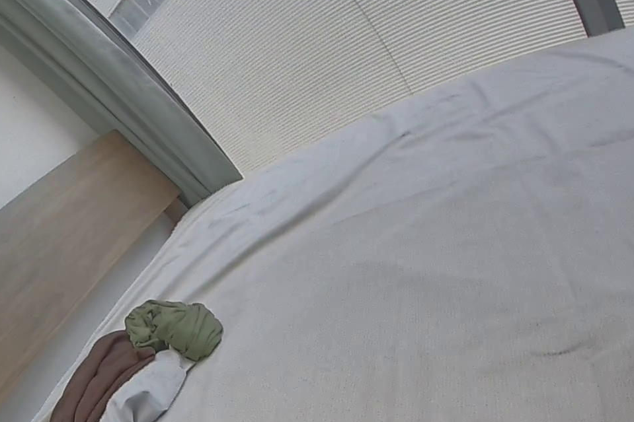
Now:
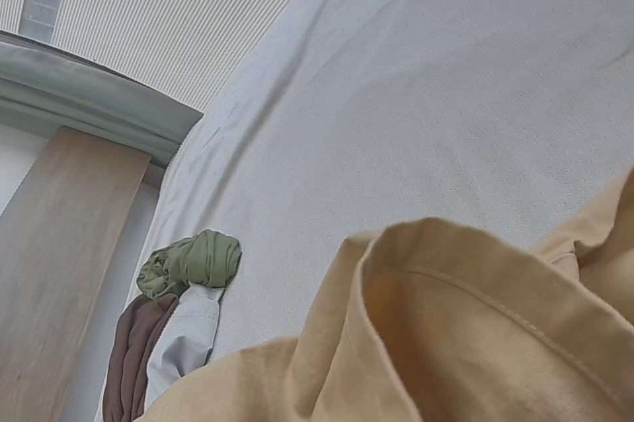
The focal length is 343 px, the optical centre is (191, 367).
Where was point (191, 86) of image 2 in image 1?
[243, 145]
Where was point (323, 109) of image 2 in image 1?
[334, 257]
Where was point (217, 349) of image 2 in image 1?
[170, 413]
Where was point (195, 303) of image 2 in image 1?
[168, 366]
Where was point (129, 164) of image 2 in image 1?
[158, 191]
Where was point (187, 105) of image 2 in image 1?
[232, 163]
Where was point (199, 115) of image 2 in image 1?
[238, 177]
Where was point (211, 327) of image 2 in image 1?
[173, 392]
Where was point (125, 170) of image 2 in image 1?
[153, 195]
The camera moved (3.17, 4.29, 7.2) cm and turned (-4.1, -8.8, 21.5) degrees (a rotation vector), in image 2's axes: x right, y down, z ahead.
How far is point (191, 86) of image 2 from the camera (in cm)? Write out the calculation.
In image 1: (243, 145)
Lens distortion: too large to triangulate
Depth ≈ 101.1 cm
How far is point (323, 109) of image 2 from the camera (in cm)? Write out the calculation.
In image 1: (334, 257)
Lens distortion: too large to triangulate
Depth ≈ 32.0 cm
